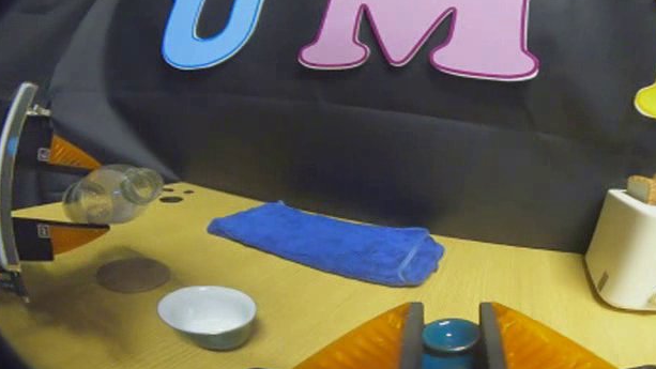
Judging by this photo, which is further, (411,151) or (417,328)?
(411,151)

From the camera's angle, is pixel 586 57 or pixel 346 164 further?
pixel 346 164

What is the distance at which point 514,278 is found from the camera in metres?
0.35

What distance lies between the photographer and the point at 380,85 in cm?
47.0

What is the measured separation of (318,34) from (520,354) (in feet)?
1.79

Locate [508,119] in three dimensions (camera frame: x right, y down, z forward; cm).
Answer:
(24.6, -10.9, 39.5)

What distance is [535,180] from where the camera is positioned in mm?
402

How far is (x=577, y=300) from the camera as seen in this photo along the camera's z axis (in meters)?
0.28

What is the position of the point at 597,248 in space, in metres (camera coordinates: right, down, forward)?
(0.361, 0.102, 0.321)

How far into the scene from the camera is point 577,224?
1.267 feet

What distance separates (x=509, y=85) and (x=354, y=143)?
0.26m

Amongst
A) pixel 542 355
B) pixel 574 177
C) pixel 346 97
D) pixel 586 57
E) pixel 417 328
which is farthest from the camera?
pixel 346 97

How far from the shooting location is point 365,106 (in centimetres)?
49.4

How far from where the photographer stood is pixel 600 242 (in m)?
0.32

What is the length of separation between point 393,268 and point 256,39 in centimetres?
51.6

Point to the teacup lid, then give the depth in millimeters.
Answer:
(448,353), 100 millimeters

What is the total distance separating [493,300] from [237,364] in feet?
0.94

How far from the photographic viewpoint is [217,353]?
23.0cm
